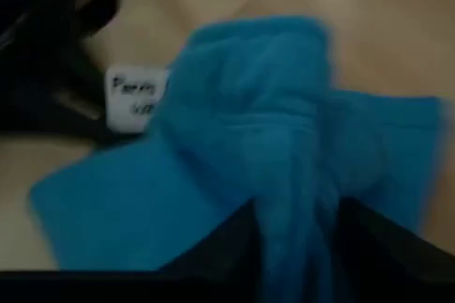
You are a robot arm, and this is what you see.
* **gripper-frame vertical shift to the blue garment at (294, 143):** Up: 0.021 meters
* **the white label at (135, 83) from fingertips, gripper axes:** Left: 0.085 meters; up: 0.034 meters; forward: 0.071 meters
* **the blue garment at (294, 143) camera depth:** 0.110 meters
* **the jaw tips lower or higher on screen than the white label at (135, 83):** Lower
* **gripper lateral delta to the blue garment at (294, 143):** Left: 0.003 meters
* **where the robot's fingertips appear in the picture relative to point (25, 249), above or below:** Above
